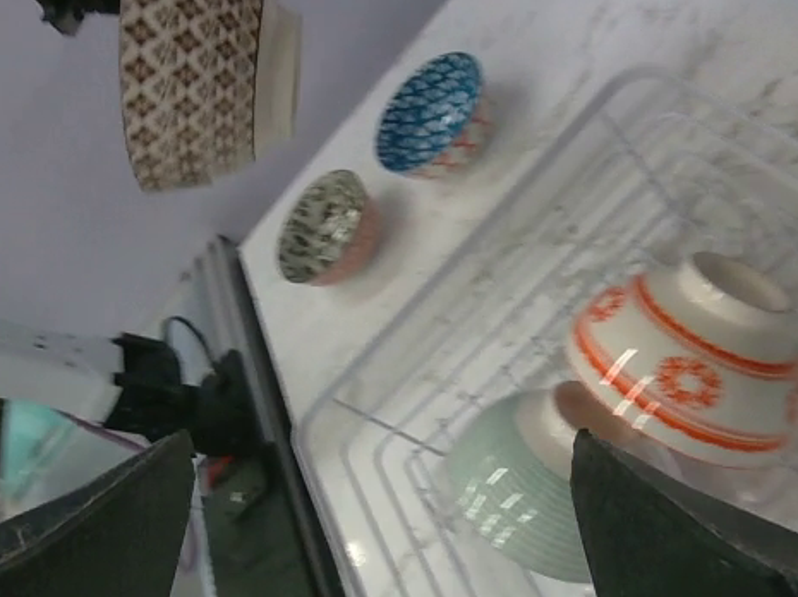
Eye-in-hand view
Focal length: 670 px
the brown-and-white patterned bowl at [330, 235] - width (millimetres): 109
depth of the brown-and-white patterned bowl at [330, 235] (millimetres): 671
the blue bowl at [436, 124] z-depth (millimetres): 625
